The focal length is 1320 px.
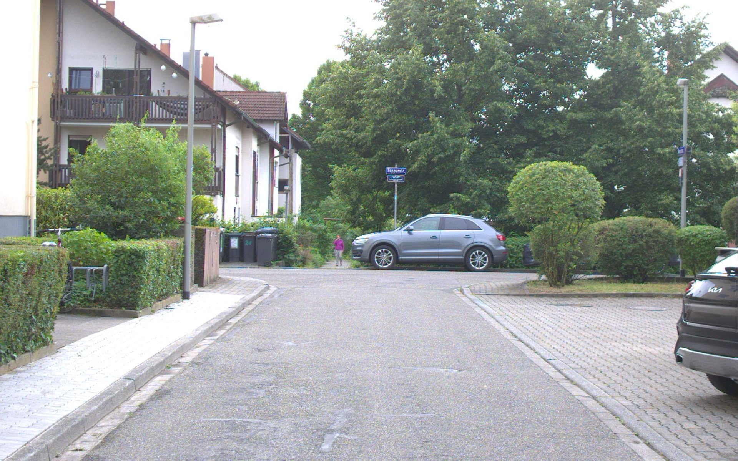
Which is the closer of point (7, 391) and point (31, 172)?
point (7, 391)

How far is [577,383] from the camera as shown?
1222cm

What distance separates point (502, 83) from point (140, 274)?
24109mm

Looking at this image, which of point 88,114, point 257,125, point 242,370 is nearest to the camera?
point 242,370

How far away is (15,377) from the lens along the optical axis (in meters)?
10.8

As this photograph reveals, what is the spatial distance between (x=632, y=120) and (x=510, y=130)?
3.94 m

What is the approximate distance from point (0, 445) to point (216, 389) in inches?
127

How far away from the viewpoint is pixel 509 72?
43406mm

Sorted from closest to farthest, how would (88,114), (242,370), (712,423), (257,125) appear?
(712,423), (242,370), (88,114), (257,125)

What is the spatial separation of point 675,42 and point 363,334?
88.4 ft

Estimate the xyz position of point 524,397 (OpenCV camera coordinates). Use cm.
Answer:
(131, 143, 1099)

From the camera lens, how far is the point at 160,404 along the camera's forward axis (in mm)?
10480

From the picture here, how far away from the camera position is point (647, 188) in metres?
40.2

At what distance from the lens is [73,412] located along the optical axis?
30.9ft

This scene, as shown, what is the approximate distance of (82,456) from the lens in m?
8.41

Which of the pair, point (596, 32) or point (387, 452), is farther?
point (596, 32)

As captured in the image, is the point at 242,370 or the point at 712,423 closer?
the point at 712,423

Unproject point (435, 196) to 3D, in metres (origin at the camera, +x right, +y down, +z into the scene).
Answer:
(2.19, -0.92, 41.89)

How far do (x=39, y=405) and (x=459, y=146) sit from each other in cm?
2981

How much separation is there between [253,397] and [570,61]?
1232 inches

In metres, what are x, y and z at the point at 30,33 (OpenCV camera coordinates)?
(-5.66, -3.22, 22.23)

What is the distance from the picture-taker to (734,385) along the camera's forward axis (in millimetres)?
11175

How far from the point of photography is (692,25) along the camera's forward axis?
40.2 meters
